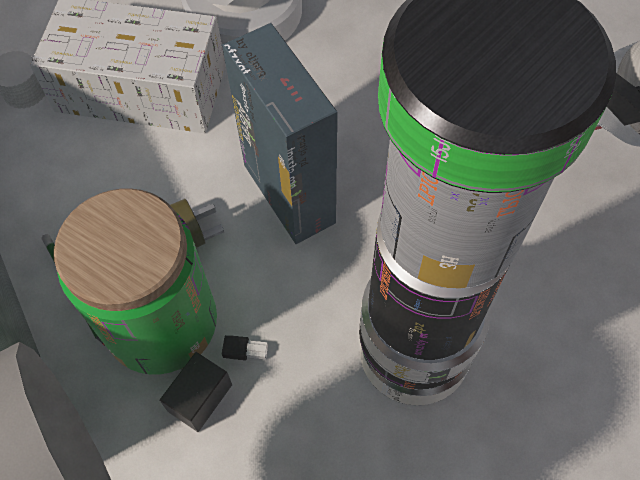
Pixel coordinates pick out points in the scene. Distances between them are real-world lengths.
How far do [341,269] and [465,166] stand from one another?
0.366m

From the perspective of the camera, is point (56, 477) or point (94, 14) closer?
point (56, 477)

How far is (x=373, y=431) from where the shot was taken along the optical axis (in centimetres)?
57.8

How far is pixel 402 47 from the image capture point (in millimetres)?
281

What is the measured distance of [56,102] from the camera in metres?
0.698

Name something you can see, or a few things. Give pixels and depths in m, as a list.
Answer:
- jar (136, 279): 0.481 m
- can (494, 88): 0.273 m

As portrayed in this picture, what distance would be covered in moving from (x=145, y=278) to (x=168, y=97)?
230 millimetres

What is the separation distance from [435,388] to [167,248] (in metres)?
0.216

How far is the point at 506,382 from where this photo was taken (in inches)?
23.36

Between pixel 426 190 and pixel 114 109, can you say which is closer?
pixel 426 190

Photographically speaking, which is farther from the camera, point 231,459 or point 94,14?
point 94,14

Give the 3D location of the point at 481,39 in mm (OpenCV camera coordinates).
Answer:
(59, -73, 283)

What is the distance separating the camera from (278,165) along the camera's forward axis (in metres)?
0.566

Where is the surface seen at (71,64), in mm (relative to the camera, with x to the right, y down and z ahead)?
(-209, -147, 652)

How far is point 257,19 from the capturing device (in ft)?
2.345

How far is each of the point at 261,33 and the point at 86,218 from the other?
6.97 inches

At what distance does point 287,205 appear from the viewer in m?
0.603

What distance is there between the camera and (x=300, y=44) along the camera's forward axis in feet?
2.447
